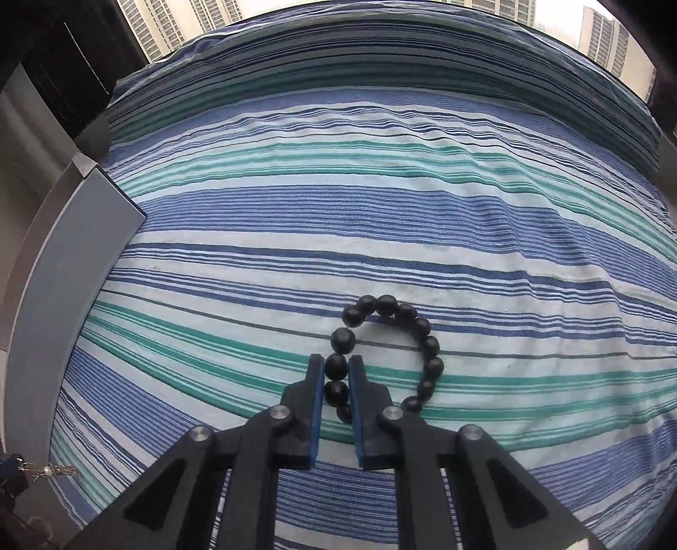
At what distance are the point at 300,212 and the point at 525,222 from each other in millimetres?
184

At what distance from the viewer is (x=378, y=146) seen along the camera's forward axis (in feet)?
0.71

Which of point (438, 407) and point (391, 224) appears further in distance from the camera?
point (391, 224)

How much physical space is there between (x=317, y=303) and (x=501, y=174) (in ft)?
0.66

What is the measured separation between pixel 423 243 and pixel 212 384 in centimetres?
17.4

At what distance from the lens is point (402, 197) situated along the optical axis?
18.8 centimetres

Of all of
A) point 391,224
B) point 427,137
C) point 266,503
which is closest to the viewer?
point 266,503

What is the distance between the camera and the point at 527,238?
0.515ft

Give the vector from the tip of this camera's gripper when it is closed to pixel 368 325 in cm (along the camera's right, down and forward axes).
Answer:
(1.9, -1.6, 2.7)

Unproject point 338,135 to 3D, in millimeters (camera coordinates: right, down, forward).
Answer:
(4, -159, 230)

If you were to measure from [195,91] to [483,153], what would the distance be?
1.494 ft

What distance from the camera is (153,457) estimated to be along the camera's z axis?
138mm

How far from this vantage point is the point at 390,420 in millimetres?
71

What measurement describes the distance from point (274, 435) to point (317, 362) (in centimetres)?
4.6

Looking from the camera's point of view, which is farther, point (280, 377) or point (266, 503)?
point (280, 377)

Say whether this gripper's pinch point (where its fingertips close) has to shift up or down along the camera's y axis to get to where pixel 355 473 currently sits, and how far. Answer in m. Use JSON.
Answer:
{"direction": "down", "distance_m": 0.068}

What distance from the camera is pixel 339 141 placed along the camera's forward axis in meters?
0.23

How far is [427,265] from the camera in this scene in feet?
0.54

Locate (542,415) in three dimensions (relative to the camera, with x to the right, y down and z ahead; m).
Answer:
(0.133, 0.079, 0.112)

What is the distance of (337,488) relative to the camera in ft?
0.40

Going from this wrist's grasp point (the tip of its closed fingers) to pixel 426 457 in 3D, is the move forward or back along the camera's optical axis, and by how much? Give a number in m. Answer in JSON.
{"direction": "back", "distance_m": 0.074}

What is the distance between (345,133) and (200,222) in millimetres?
167

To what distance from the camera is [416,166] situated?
197 mm

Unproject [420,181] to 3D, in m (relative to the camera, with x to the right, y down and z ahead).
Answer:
(0.070, -0.090, 0.191)

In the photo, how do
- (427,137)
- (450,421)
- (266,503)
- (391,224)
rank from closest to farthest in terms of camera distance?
(266,503) < (450,421) < (391,224) < (427,137)

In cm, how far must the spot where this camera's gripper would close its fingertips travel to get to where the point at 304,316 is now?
4.6

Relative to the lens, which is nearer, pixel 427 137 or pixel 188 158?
pixel 427 137
